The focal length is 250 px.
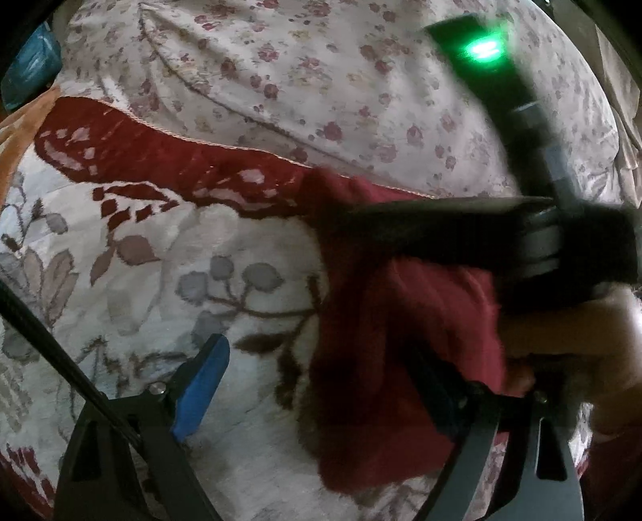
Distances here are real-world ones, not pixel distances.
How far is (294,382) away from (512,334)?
117 mm

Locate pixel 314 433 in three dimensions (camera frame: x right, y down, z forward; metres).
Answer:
(-0.002, 0.089, 0.112)

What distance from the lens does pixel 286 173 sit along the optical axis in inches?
10.63

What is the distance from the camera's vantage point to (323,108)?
0.26 metres

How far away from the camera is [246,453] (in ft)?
0.33

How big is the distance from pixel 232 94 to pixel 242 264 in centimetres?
23.4

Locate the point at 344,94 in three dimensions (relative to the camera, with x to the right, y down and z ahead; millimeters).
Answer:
(34, -217, 251)

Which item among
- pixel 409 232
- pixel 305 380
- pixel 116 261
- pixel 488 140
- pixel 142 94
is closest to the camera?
pixel 409 232

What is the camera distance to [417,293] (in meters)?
0.14

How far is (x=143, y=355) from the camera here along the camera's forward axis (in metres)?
0.11

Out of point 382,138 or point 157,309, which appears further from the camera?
point 382,138

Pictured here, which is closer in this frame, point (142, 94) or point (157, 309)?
point (157, 309)

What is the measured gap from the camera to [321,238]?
204 mm

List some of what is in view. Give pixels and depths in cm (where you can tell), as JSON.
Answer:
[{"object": "dark red garment", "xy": [401, 341]}, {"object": "flowered blanket", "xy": [140, 281], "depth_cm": 14.9}]

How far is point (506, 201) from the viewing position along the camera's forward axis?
52mm

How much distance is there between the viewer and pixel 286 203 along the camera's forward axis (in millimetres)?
230

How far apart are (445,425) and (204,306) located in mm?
144

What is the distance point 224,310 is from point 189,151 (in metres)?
0.23
